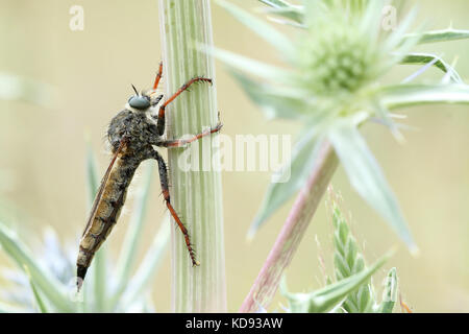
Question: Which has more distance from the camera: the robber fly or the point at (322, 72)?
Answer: the robber fly

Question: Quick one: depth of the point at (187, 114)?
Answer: roughly 6.4 cm

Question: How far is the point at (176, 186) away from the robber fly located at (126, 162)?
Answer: roughly 2.6 cm

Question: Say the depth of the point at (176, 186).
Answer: roughly 6.4 cm

